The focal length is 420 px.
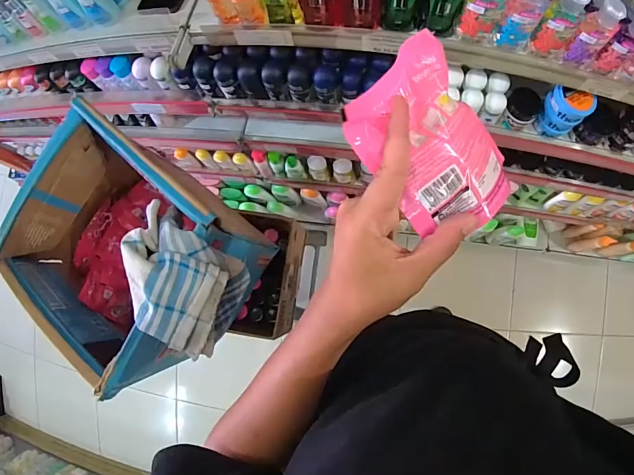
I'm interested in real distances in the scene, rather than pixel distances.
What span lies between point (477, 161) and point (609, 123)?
493mm

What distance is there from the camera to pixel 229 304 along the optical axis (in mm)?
485

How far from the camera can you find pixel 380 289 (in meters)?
0.274

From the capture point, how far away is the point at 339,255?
0.278m

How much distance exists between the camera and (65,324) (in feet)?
1.593

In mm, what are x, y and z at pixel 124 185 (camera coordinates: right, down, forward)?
(-342, -91, 677)

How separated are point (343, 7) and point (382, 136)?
0.302 meters

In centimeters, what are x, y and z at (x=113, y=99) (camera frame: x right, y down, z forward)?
(-42.9, -27.5, 75.4)

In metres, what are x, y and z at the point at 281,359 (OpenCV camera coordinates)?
(-0.032, 0.100, 0.339)

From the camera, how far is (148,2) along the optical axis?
540 millimetres

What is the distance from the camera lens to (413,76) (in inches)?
10.23

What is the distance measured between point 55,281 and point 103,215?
0.442ft

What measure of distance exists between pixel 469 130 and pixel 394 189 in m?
0.071

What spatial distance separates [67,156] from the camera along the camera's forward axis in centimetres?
51.0

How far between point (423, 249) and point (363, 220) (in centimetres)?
4.6

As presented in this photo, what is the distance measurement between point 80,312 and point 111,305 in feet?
0.211

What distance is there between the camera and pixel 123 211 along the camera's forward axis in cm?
66.5

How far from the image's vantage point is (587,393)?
132.6 cm
